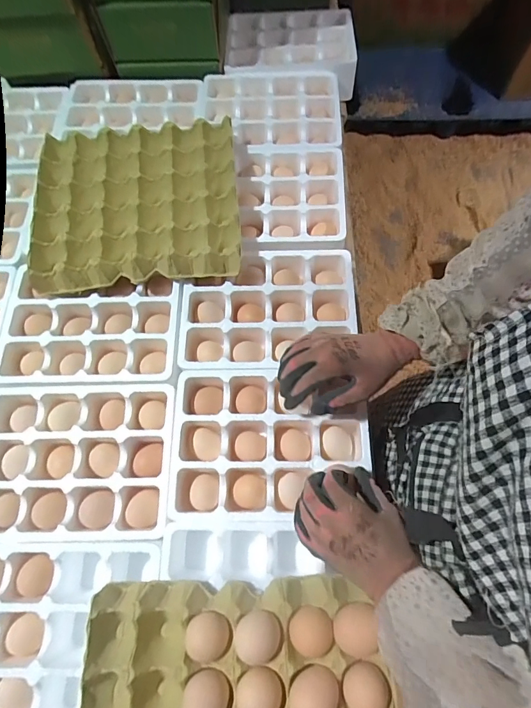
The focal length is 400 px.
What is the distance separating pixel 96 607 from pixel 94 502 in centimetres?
12.9

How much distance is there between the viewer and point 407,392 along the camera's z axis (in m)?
0.56

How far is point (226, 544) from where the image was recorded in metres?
0.46

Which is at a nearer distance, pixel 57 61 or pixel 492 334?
pixel 492 334

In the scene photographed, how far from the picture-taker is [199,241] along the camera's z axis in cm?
58.8

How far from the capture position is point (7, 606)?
1.463 ft

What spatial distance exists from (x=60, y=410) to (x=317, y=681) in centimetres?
43.1

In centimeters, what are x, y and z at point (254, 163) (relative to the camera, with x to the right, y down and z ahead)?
(-1.9, -33.1, 69.8)

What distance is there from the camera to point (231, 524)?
46.1 cm

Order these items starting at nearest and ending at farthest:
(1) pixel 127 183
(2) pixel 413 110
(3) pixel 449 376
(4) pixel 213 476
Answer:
(3) pixel 449 376, (4) pixel 213 476, (1) pixel 127 183, (2) pixel 413 110

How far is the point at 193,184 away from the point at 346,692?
652 millimetres

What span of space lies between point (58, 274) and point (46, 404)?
17.9 centimetres

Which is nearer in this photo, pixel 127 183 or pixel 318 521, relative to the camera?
pixel 318 521

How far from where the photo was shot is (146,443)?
0.53 m

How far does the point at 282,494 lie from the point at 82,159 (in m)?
0.59

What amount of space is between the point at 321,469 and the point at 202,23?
2.440ft

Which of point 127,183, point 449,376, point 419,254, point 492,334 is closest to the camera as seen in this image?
point 492,334

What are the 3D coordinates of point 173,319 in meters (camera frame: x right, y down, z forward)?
(-0.127, -0.047, 0.559)

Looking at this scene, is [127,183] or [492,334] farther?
[127,183]

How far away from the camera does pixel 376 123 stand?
2.11 metres

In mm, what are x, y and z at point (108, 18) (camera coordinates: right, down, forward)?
(-276, -589, 709)

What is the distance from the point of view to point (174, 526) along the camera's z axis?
463mm

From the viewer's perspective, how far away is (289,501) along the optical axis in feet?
1.63
